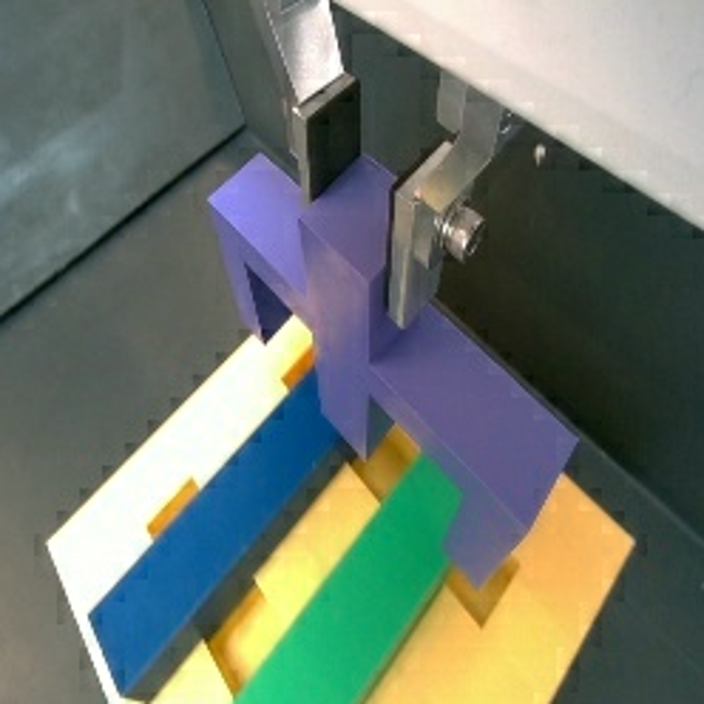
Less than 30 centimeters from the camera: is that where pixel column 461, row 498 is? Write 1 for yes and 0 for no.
1
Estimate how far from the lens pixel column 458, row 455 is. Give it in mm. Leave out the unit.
140
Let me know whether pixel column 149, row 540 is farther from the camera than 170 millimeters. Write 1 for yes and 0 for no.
1
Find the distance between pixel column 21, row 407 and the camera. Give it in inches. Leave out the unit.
14.1
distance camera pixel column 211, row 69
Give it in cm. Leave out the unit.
47.5
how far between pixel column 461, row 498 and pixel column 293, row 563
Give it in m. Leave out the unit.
0.116
